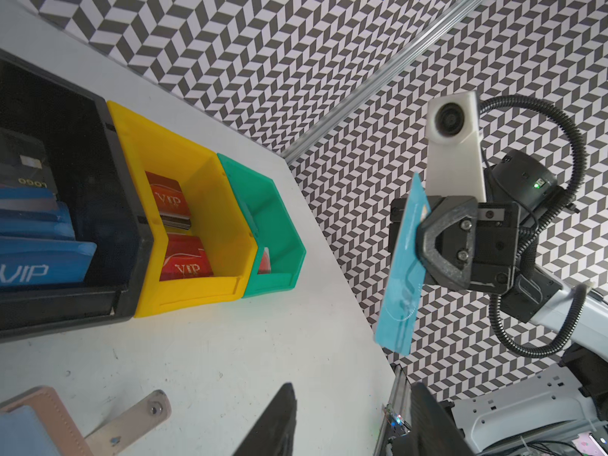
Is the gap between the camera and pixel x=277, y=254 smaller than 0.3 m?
No

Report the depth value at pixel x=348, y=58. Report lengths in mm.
705 mm

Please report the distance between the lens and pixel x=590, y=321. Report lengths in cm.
24.1 cm

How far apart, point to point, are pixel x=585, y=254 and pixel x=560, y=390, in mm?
426 mm

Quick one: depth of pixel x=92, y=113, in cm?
25.9 cm

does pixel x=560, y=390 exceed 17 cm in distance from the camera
Yes

